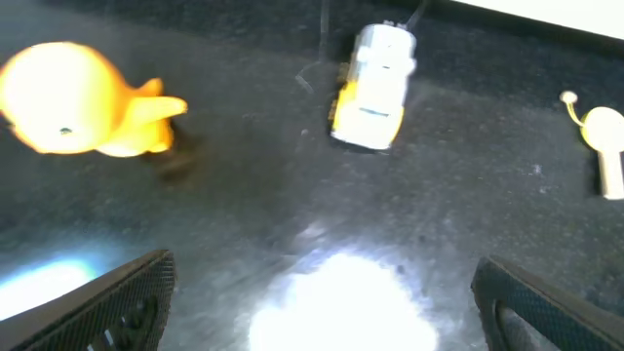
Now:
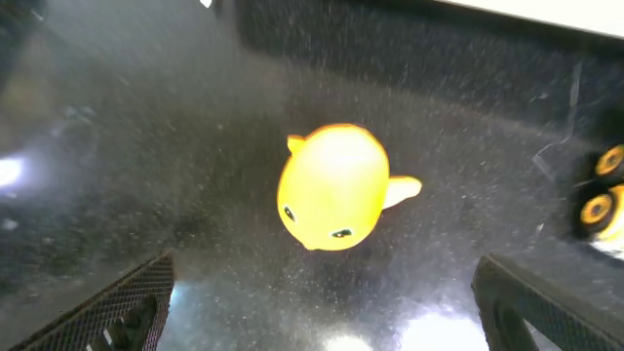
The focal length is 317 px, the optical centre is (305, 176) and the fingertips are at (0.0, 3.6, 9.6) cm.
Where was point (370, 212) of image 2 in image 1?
[97, 114]
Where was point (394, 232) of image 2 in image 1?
[189, 154]
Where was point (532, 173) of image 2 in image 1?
[296, 89]
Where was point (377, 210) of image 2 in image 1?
[111, 114]
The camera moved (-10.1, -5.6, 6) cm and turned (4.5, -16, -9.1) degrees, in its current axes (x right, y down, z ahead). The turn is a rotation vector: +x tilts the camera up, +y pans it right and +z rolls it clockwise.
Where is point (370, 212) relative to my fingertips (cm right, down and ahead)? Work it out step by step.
In image 1: (97, 114)
Lens distortion: small
With the camera's turn undone = (97, 114) rotated by (-4.5, 16, 9.1) degrees = (216, 124)
Shift in x = 216 - 370 = -154 px
Pixels from centre = 216 - 305 = -89 px
Depth = (focal length * move right - pixels from centre * move ahead) / shift = (317 * (-10.1) - (-89) * 6) / (-154) = (-3201.7 - (-534)) / (-154) = -2667.7 / (-154) = 17.3 cm
Right of the camera = (x - centre x) * depth / focal length = (370 - 305) * 17.3 / 317 = 3.5 cm
Down from the camera = (y - centre y) * depth / focal length = (212 - 176) * 17.3 / 317 = 2.0 cm
From the fingertips = (right, down, depth) - fingertips = (3.5, 2.0, 17.3) - (0.0, 3.6, 9.6) = (3.5, -1.6, 7.7) cm
Between the fingers? no
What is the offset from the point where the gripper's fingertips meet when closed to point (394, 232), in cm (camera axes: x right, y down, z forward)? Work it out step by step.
In image 1: (189, 154)
Lens distortion: small
With the camera's turn undone = (189, 154) rotated by (-4.5, 16, 9.1) degrees = (285, 169)
Shift in x = 285 - 394 = -109 px
Pixels from centre = 285 - 305 = -20 px
Depth = (focal length * move right - pixels from centre * move ahead) / shift = (317 * (-10.1) - (-20) * 6) / (-109) = (-3201.7 - (-120)) / (-109) = -3081.7 / (-109) = 28.3 cm
Right of the camera = (x - centre x) * depth / focal length = (394 - 305) * 28.3 / 317 = 7.9 cm
Down from the camera = (y - centre y) * depth / focal length = (232 - 176) * 28.3 / 317 = 5.0 cm
From the fingertips = (right, down, depth) - fingertips = (7.9, 5.0, 28.3) - (0.0, 3.6, 9.6) = (7.9, 1.4, 18.7) cm
Between the fingers? no
